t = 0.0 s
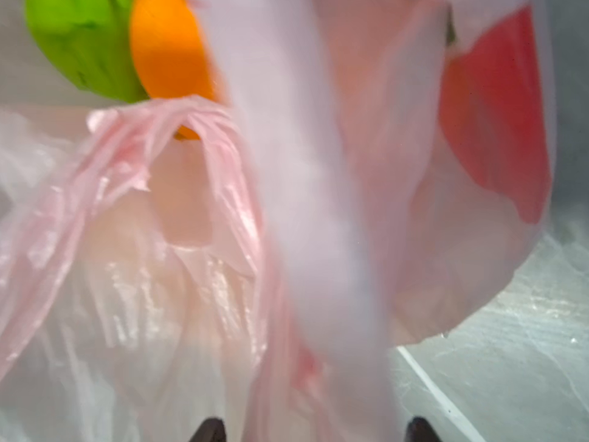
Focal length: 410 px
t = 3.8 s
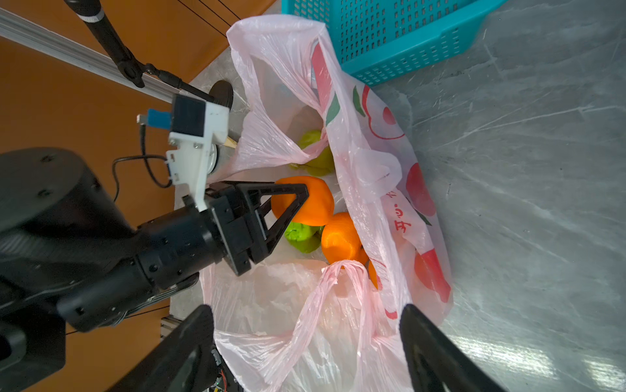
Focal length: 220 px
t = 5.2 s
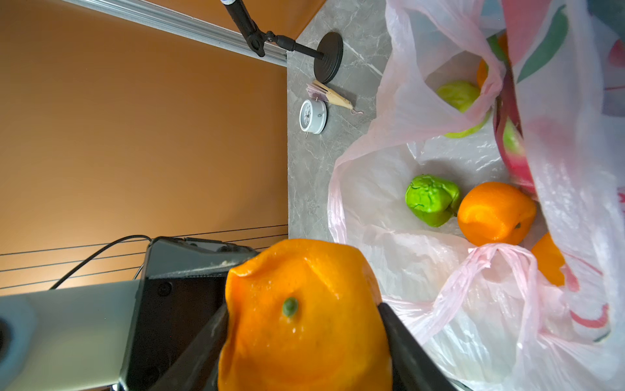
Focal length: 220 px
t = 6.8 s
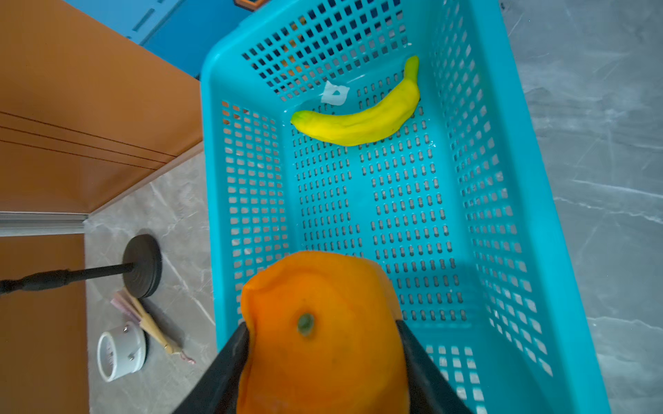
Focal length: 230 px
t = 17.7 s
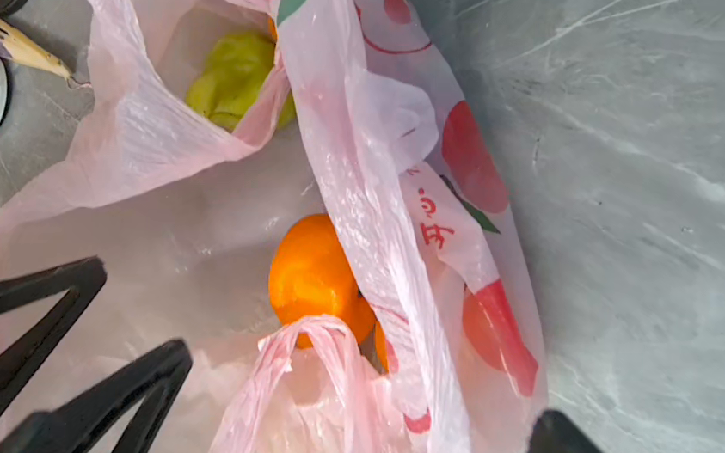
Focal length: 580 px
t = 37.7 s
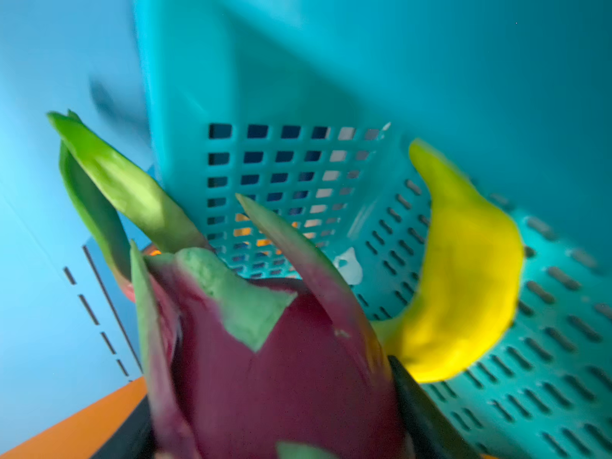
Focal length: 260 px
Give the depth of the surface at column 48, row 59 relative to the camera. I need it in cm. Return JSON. {"estimate_cm": 8}
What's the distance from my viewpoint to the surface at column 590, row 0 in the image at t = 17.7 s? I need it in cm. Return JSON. {"estimate_cm": 32}
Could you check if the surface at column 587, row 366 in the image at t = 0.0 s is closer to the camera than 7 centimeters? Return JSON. {"estimate": false}
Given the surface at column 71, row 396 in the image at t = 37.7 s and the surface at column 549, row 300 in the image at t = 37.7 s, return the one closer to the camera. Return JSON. {"estimate": "surface at column 549, row 300 in the image at t = 37.7 s"}
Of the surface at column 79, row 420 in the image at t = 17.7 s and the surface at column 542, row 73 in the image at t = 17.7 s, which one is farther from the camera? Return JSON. {"estimate": "surface at column 542, row 73 in the image at t = 17.7 s"}
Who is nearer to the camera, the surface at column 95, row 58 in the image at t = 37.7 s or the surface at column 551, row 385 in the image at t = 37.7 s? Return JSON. {"estimate": "surface at column 95, row 58 in the image at t = 37.7 s"}
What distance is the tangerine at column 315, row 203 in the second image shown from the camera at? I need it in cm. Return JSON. {"estimate_cm": 25}
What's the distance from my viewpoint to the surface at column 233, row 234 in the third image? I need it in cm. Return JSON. {"estimate_cm": 78}
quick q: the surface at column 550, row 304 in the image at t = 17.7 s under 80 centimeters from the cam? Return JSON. {"estimate": true}
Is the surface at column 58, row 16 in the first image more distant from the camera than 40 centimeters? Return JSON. {"estimate": false}
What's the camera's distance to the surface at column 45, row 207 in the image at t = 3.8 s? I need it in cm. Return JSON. {"estimate_cm": 10}
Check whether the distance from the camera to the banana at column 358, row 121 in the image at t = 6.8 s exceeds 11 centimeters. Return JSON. {"estimate": true}
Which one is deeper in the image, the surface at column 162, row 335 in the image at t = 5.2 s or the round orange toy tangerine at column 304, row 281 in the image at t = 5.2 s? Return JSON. {"estimate": "surface at column 162, row 335 in the image at t = 5.2 s"}
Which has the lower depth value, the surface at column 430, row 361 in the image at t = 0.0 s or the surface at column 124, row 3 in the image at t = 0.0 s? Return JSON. {"estimate": "surface at column 124, row 3 in the image at t = 0.0 s"}
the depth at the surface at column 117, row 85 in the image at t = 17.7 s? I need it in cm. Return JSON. {"estimate_cm": 24}
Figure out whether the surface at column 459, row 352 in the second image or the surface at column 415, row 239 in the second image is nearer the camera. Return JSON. {"estimate": "surface at column 459, row 352 in the second image"}
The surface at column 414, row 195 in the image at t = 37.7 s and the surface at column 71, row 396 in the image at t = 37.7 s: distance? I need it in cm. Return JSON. {"estimate_cm": 29}
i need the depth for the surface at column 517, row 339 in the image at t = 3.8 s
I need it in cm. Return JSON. {"estimate_cm": 22}
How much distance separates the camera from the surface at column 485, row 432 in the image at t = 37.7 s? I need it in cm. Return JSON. {"estimate_cm": 14}
